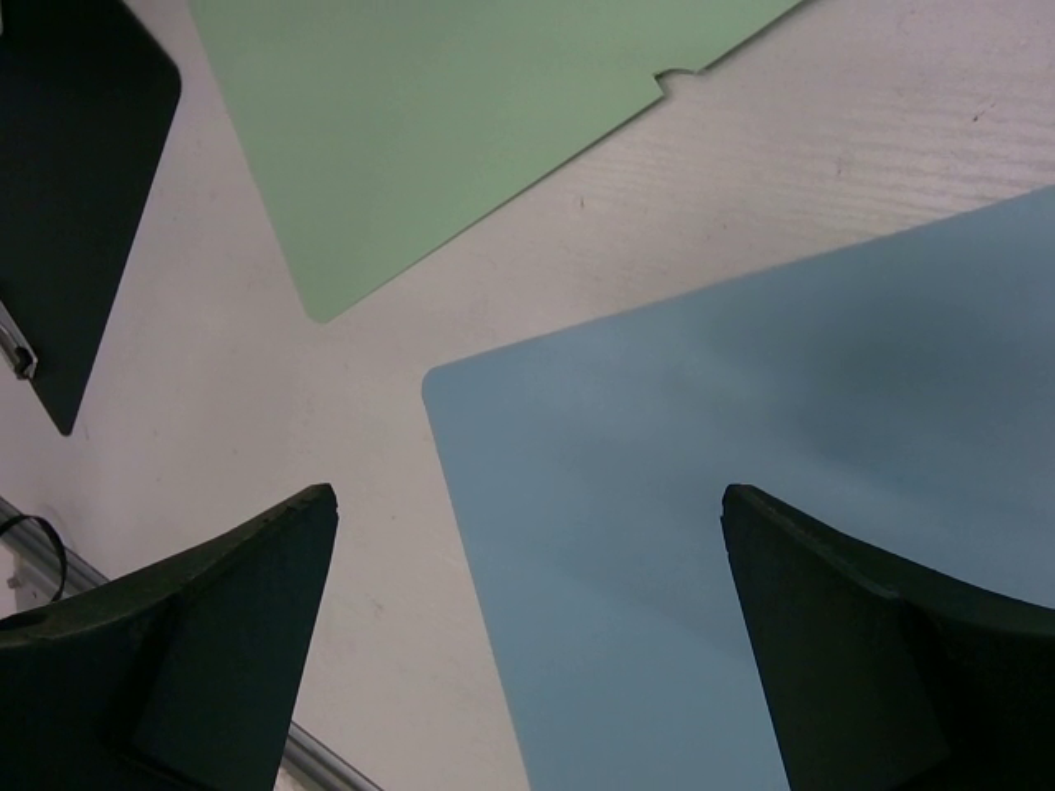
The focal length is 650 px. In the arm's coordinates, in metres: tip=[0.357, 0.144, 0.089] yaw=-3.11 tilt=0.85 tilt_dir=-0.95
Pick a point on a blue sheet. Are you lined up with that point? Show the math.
Blue sheet: pixel (869, 383)
Going straight down, the gripper lands at: (678, 424)
Error right in the image ~ 0.061 m
Error up in the image ~ 0.020 m
Image right, in the arm's axes = (cos(yaw), sin(yaw)) = (cos(-3.11), sin(-3.11)) = (-1.000, -0.032)
Image up, in the arm's axes = (-sin(yaw), cos(yaw)) = (0.032, -1.000)
Move = error right * image right + error up * image up = 0.061 * (-1.000, -0.032) + 0.020 * (0.032, -1.000) = (-0.060, -0.022) m
Target = tip + move = (0.357, 0.144) + (-0.060, -0.022) = (0.297, 0.122) m
Length of the move = sqrt((-0.060)**2 + (-0.022)**2) = 0.064 m
Lined up (within 0.02 m)? 0.064 >= 0.02, so no
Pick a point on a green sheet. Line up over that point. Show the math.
Green sheet: pixel (393, 119)
Going straight down, the gripper lands at: (678, 424)
Error right in the image ~ -0.128 m
Error up in the image ~ 0.121 m
Image right, in the arm's axes = (cos(yaw), sin(yaw)) = (cos(-3.11), sin(-3.11)) = (-1.000, -0.032)
Image up, in the arm's axes = (-sin(yaw), cos(yaw)) = (0.032, -1.000)
Move = error right * image right + error up * image up = -0.128 * (-1.000, -0.032) + 0.121 * (0.032, -1.000) = (0.132, -0.117) m
Target = tip + move = (0.357, 0.144) + (0.132, -0.117) = (0.489, 0.027) m
Length of the move = sqrt(0.132**2 + (-0.117)**2) = 0.176 m
Lined up to begin with (within 0.02 m)? 0.176 >= 0.02, so no
